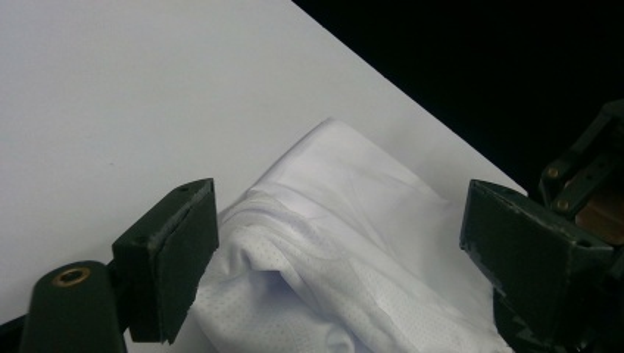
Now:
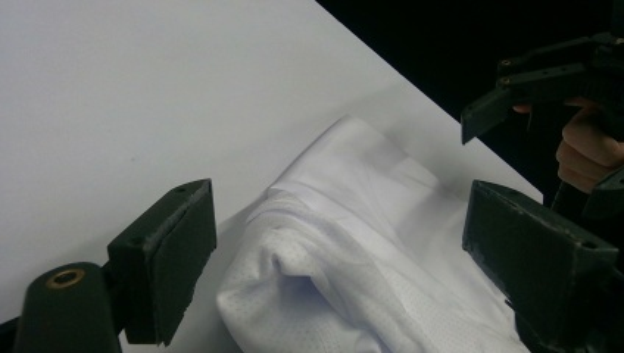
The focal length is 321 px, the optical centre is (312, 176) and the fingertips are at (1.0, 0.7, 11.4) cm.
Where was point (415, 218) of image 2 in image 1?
[396, 216]
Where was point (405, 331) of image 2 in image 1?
[376, 323]
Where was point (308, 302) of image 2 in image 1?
[280, 297]
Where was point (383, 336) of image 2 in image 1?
[353, 328]
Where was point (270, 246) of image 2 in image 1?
[239, 242]
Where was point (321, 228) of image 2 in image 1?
[294, 226]
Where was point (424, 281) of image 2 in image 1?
[401, 277]
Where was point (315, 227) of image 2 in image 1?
[288, 225]
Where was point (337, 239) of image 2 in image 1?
[310, 235]
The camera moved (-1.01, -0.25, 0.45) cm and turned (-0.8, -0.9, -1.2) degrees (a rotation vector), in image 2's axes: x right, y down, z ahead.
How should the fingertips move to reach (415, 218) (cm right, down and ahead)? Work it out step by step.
In image 1: (396, 216)
Lens distortion: small
Without the rotation = (396, 216) rotated by (0.8, 0.9, 1.2) degrees = (400, 213)
Shift in x = 400 - 415 = -15 px
Pixels from centre = 400 - 312 = 88 px
Depth = (focal length · move right - pixels from centre · move ahead) / shift = (321 · (-1.01) - 88 · 0.45) / (-15) = (-324.21 - 39.6) / (-15) = -363.81 / (-15) = 24.3 cm
Right of the camera = (x - centre x) · depth / focal length = (415 - 312) · 24.3 / 321 = 7.8 cm
Down from the camera = (y - centre y) · depth / focal length = (218 - 176) · 24.3 / 321 = 3.2 cm
From the fingertips = (right, down, depth) - fingertips = (7.8, 3.2, 24.3) - (1.0, 0.7, 11.4) = (6.8, 2.5, 12.9) cm
Between the fingers? no
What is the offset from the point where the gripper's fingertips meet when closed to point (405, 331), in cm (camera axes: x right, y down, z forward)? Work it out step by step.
In image 1: (376, 323)
Lens distortion: small
Without the rotation = (376, 323) rotated by (0.8, 0.9, 1.2) degrees = (378, 319)
Shift in x = 378 - 405 = -27 px
Pixels from centre = 378 - 312 = 66 px
Depth = (focal length · move right - pixels from centre · move ahead) / shift = (321 · (-1.01) - 66 · 0.45) / (-27) = (-324.21 - 29.7) / (-27) = -353.91 / (-27) = 13.1 cm
Right of the camera = (x - centre x) · depth / focal length = (405 - 312) · 13.1 / 321 = 3.8 cm
Down from the camera = (y - centre y) · depth / focal length = (331 - 176) · 13.1 / 321 = 6.3 cm
From the fingertips = (right, down, depth) - fingertips = (3.8, 6.3, 13.1) - (1.0, 0.7, 11.4) = (2.8, 5.6, 1.7) cm
Between the fingers? no
